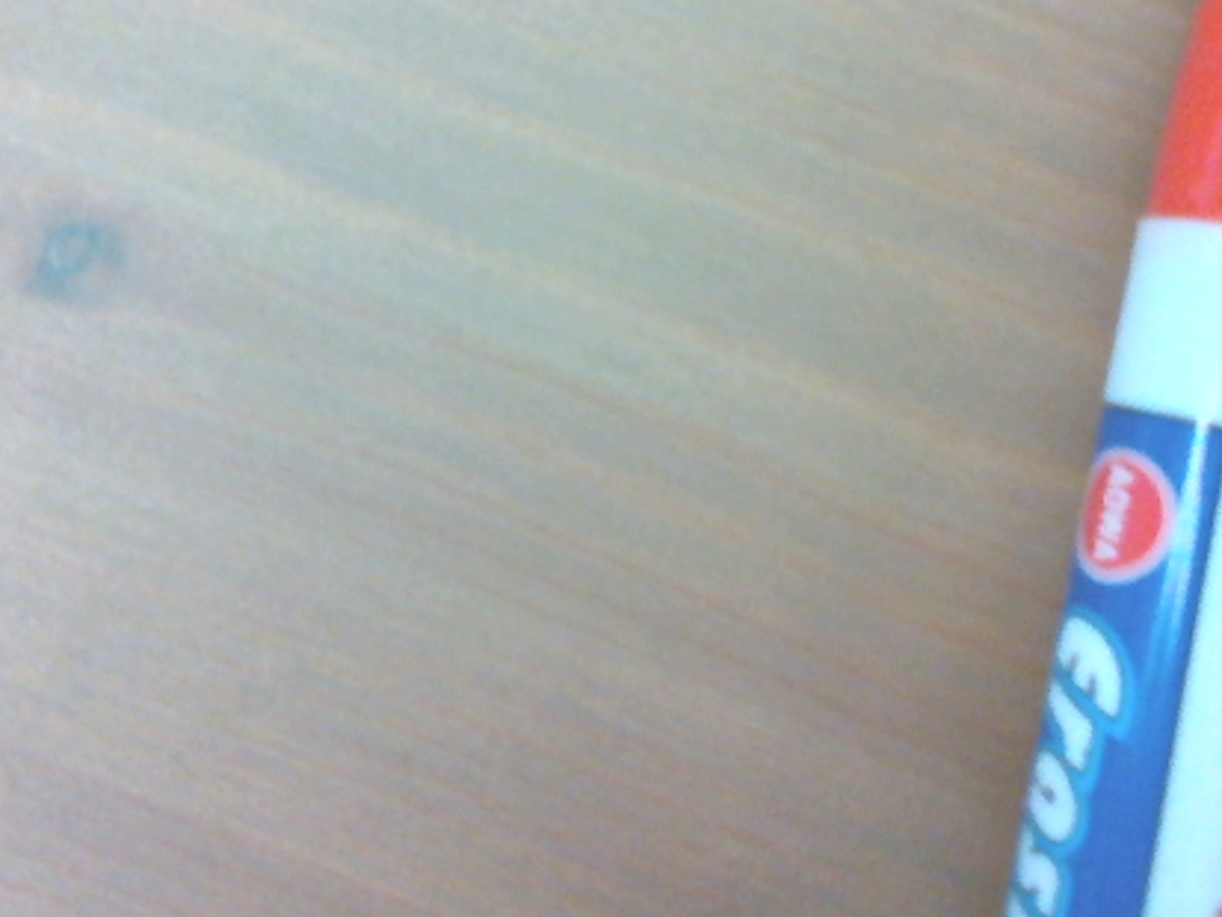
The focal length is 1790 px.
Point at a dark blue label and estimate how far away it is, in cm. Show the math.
Location: (1119, 658)
Edge pixels: (1049, 688), (1177, 712)
Size in the image = √((1177 − 1049)² + (712 − 688)²) = 130 px
True size ≈ 1.0 cm
Distance from the camera = focal length × true size / size in the image = 1790 × 1.0 / 130 = 13.8 cm
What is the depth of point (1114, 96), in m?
0.15
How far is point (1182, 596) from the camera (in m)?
0.14
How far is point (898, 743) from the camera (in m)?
0.16
